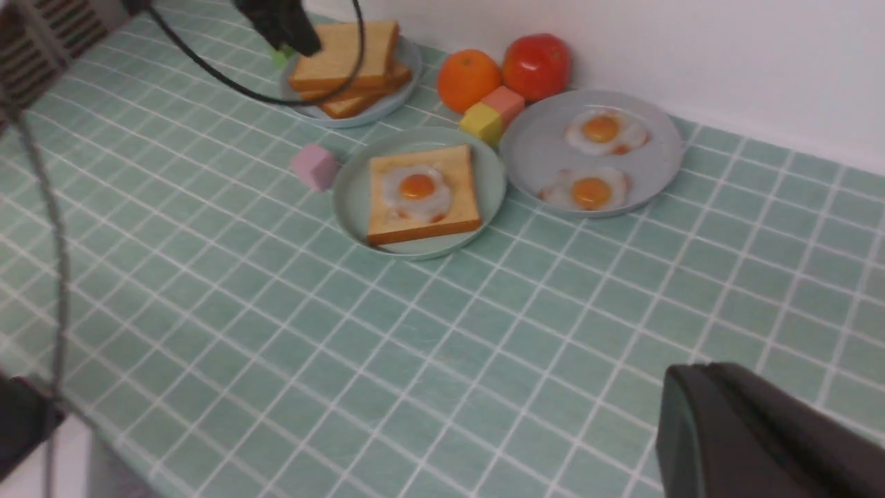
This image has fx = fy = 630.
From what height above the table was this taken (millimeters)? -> 487 millimetres
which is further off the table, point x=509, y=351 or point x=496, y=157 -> Point x=496, y=157
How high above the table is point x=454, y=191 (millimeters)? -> 22 millimetres
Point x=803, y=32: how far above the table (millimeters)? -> 127 millimetres
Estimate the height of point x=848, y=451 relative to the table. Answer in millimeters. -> 399 millimetres
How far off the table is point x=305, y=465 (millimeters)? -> 0 millimetres
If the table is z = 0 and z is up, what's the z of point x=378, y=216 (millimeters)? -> 22 millimetres
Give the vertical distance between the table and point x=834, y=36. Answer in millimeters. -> 129 millimetres
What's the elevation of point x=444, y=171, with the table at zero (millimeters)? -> 22 millimetres
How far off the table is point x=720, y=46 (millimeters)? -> 96 millimetres
